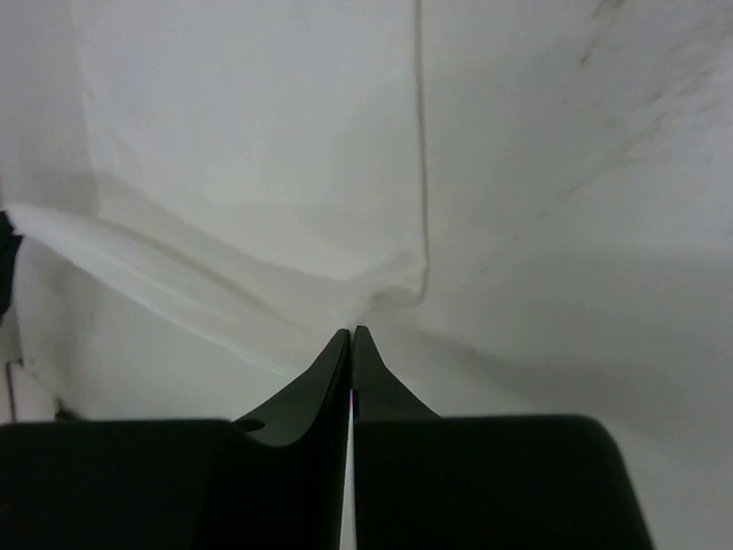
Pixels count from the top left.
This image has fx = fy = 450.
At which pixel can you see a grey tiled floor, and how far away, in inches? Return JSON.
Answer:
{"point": null, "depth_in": null}
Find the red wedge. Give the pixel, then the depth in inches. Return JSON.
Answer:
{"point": null, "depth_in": null}
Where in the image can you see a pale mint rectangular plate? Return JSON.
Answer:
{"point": null}
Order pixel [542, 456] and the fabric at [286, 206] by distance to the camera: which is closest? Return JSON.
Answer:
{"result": "pixel [542, 456]"}
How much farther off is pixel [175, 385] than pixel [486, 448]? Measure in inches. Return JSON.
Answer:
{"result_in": 11.5}
